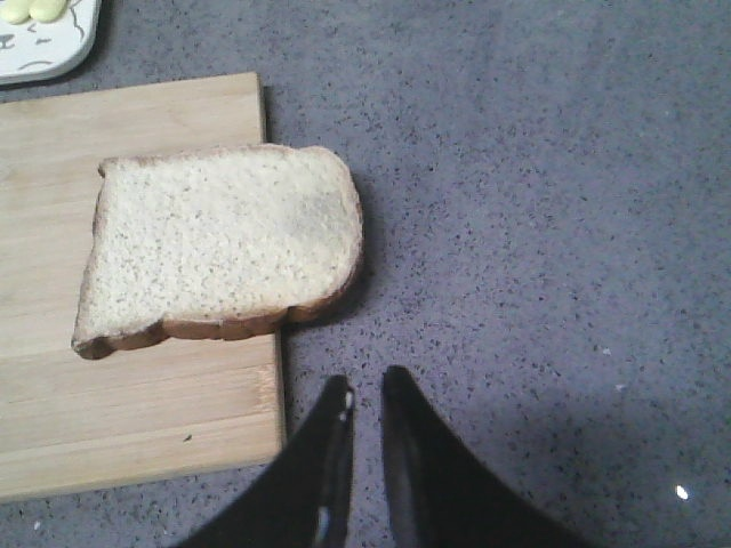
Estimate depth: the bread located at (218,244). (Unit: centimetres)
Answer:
Its depth is about 28.3 cm.
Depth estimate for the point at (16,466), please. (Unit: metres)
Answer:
It's 0.251 m away.
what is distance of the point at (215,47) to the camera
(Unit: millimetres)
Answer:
Somewhere near 405 mm.
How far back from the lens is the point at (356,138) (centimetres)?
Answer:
35.7 cm from the camera.
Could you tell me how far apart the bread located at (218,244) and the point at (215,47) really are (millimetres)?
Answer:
That's roughly 192 mm.
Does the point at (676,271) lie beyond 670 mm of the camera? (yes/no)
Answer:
no
